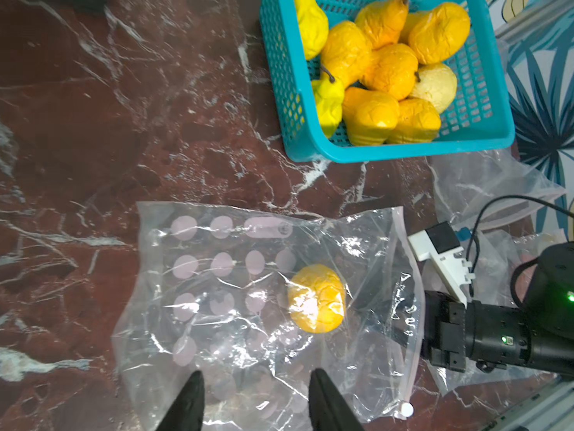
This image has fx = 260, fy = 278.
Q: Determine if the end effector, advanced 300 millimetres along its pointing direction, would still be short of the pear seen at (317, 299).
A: No
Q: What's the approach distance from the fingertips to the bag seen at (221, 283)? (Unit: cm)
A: Approximately 17 centimetres
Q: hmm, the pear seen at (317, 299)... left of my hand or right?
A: Right
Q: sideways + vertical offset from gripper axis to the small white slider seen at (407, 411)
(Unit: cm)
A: 17 centimetres right / 22 centimetres down
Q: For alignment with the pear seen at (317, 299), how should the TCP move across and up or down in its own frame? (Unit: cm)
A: 6 centimetres right / 9 centimetres down
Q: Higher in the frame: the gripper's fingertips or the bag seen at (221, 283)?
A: The bag seen at (221, 283)
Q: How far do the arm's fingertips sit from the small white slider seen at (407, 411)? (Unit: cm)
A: Approximately 30 centimetres
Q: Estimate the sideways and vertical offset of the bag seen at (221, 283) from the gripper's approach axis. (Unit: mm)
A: 40 millimetres left / 91 millimetres down
